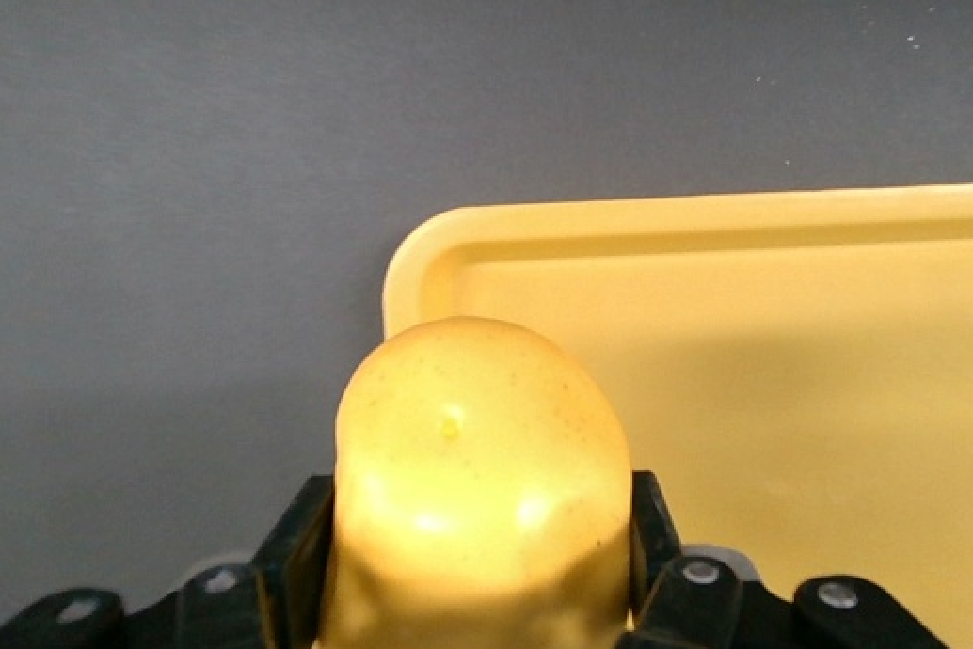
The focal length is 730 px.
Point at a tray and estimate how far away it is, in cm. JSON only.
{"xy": [864, 382], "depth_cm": 32.7}
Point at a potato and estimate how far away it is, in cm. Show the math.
Location: (478, 567)
Endpoints: (336, 510), (628, 519)
Apparent size = √((628 - 336)² + (519 - 510)²) = 292 px
Physical size ≈ 5.4 cm
Distance = focal length · physical size / apparent size = 730 · 5.4 / 292 = 13.5 cm
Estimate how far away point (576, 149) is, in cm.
32.0
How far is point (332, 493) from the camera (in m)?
0.147
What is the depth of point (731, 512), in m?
0.327
